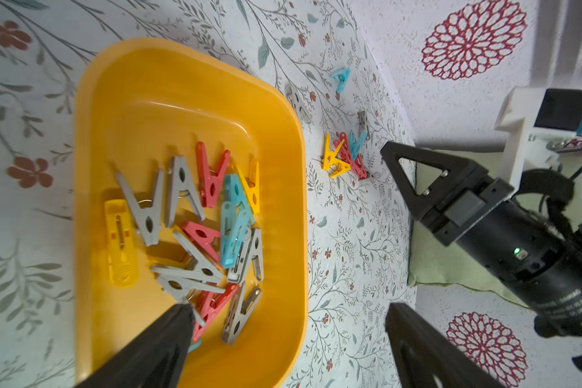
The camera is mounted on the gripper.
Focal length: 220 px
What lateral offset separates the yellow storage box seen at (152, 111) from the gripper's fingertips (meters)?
Centering the tool tip on the yellow storage box seen at (152, 111) calls for a sideways translation of 0.114 meters left.
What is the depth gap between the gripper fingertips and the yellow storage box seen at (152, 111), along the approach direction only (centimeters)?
The remaining forward travel before the fingers are even with the yellow storage box seen at (152, 111) is 12.1 centimeters.
